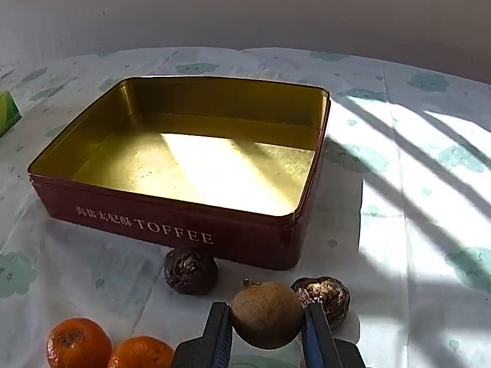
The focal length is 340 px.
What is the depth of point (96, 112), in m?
0.314
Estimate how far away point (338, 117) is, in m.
0.358
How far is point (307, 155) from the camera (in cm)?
30.9
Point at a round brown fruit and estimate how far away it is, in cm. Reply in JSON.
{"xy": [265, 311], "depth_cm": 11.0}
